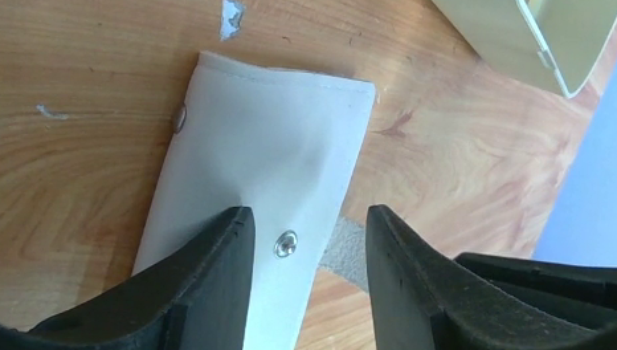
Query: I want to know how far the point at x=223, y=333 is from the camera.
Result: 137mm
Query: I want to know how far the point at x=509, y=219 is from the camera.
Result: 497mm
Query: I want to know how far the point at x=94, y=162 is from the camera.
Result: 118mm
Query: I want to know how far the point at x=196, y=276 is from the camera.
Result: 103mm
Query: I want to know how far the point at x=44, y=29 is from the camera.
Result: 97mm
Query: I want to know how far the point at x=179, y=138 is from the camera.
Result: 131mm
Query: What's the depth to the point at x=110, y=199?
Result: 126mm
Query: need distance the point at x=44, y=29 to the point at x=179, y=138
Result: 41mm
